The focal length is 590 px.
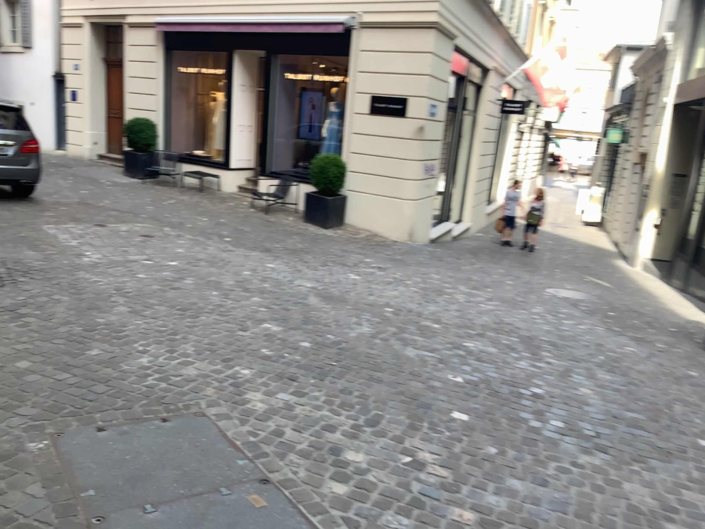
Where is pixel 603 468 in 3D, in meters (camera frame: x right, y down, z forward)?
(1.28, 1.01, 2.92)

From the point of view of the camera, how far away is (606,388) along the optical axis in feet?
13.8

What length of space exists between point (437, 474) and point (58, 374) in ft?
6.90

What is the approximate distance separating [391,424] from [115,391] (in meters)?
1.47

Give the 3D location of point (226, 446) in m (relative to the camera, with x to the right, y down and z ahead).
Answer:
(-0.55, 0.83, 2.68)

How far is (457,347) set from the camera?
15.5 ft

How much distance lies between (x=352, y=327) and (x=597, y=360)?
208cm

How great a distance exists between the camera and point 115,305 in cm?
462

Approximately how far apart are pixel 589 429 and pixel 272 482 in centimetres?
196

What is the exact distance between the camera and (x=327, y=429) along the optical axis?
2.96 metres

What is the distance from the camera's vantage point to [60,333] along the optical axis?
12.7ft

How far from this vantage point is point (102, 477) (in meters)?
2.31

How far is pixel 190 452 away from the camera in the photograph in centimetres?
259

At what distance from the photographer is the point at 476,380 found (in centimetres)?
400

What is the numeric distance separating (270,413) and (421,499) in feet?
3.20

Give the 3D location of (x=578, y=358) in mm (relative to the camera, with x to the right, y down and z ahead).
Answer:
(1939, 782, 4914)

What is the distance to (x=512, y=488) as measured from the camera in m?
2.62
